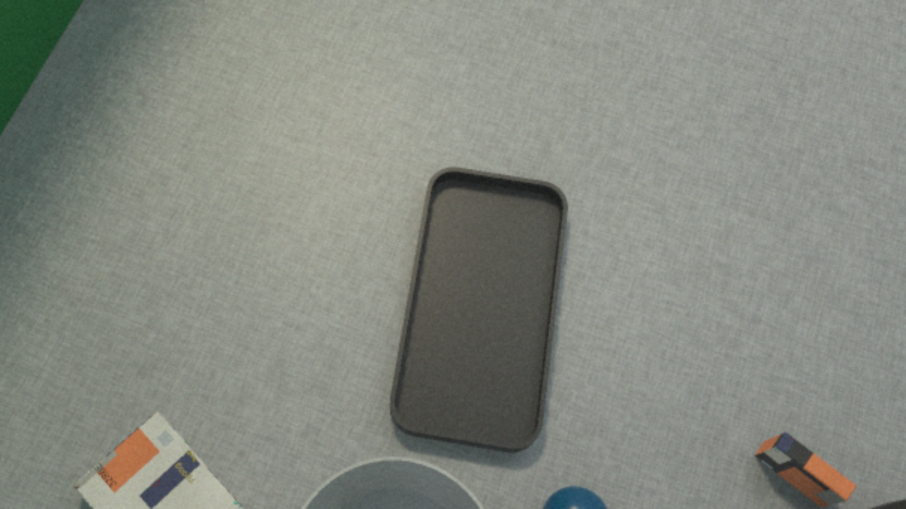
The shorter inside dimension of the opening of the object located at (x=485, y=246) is 3.7 inches.
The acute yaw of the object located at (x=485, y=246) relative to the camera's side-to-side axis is 81 deg.
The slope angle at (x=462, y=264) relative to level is 0 deg.
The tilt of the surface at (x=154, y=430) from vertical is 90 deg.
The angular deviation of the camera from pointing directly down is 20 deg.
